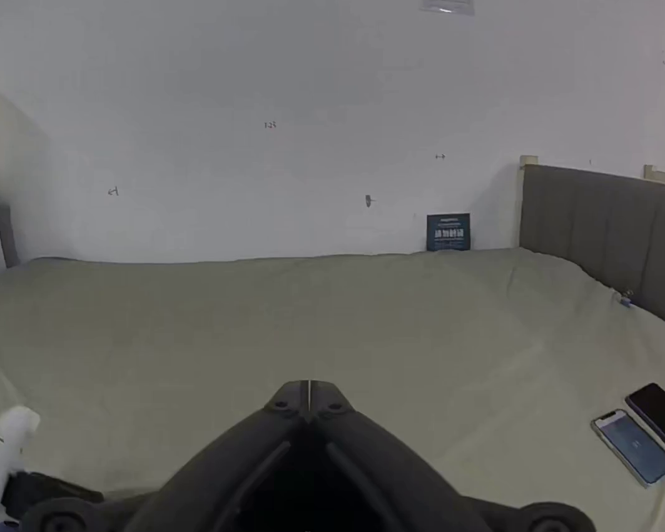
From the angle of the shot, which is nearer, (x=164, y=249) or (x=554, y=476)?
(x=554, y=476)

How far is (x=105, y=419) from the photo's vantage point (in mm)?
427

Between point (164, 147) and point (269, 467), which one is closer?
point (269, 467)

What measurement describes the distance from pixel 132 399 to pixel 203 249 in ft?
2.786

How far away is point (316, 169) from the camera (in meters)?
1.205

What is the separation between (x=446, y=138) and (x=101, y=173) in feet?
4.345

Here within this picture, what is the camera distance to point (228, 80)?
3.584 feet

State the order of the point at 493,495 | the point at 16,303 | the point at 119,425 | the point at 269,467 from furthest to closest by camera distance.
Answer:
the point at 16,303 → the point at 119,425 → the point at 493,495 → the point at 269,467

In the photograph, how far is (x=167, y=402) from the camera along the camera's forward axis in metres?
0.486

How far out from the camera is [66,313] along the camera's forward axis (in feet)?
2.431

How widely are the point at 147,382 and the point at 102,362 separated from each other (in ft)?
0.408

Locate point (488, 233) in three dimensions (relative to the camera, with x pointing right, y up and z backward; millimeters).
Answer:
(611, 118, -1308)

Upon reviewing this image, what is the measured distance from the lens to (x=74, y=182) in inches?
45.69

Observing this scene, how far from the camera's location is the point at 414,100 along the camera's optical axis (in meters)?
1.147

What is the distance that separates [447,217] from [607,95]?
3.214 ft

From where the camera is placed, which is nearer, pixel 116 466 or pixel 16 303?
pixel 116 466

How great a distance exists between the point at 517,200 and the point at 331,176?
2.442 ft

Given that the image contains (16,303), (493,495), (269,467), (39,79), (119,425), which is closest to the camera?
(269,467)

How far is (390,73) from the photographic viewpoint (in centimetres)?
111.4

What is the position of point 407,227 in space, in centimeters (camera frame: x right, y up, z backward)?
(27.7, 14.0, -128.5)

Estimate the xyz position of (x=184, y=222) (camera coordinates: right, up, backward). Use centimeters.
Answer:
(-54.9, 15.6, -123.3)

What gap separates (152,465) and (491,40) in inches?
61.18

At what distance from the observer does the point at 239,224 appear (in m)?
1.246
